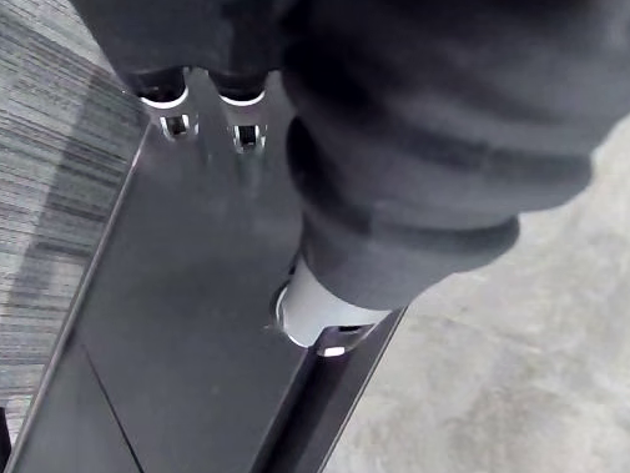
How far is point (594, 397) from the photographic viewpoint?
131 mm

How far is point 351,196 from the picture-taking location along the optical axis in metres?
0.063

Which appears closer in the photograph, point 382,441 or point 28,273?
point 382,441

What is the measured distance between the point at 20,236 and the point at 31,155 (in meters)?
0.130

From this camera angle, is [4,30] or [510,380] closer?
[510,380]

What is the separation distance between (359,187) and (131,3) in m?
0.054

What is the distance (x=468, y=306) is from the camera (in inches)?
6.36

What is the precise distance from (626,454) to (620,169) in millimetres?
96

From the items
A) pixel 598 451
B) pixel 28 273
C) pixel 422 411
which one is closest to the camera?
pixel 598 451

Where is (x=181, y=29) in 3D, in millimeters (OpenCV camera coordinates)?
(-26, -41, 73)

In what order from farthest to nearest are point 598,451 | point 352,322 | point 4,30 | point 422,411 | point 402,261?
point 4,30 > point 422,411 > point 598,451 > point 352,322 > point 402,261

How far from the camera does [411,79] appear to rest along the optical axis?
0.164ft

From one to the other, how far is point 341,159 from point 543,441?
0.138 meters

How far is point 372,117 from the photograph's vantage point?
0.054 metres

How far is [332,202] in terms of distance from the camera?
6.6 centimetres

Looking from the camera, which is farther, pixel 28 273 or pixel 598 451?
pixel 28 273

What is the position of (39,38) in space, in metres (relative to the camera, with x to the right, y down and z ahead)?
(-0.371, -0.267, 0.491)

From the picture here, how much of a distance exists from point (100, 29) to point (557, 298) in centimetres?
16.5

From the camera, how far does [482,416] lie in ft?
0.491

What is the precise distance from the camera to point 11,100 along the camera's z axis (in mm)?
497

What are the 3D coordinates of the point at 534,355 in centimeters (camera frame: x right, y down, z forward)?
(8.2, 4.4, 14.4)

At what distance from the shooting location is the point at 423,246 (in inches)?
2.58
